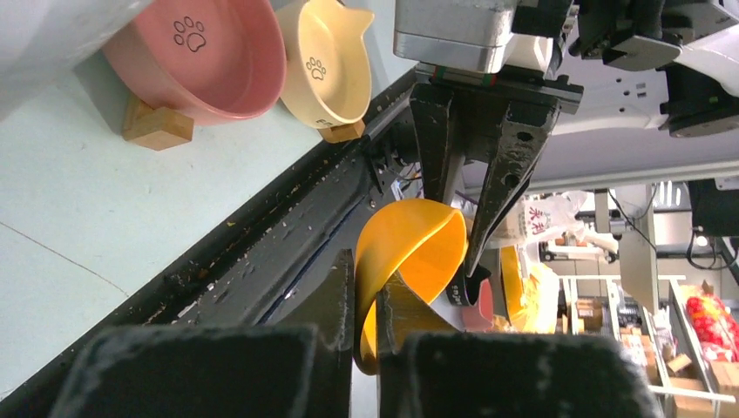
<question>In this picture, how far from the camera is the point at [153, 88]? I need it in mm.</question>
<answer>222 mm.</answer>
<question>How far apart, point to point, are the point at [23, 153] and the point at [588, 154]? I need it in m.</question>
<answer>0.830 m.</answer>
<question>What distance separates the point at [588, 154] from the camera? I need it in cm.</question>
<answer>74.5 cm.</answer>
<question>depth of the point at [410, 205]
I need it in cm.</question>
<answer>13.3 cm.</answer>
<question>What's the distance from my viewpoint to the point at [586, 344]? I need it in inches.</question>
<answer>1.3 in.</answer>
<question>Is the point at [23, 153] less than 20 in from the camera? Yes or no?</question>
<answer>Yes.</answer>
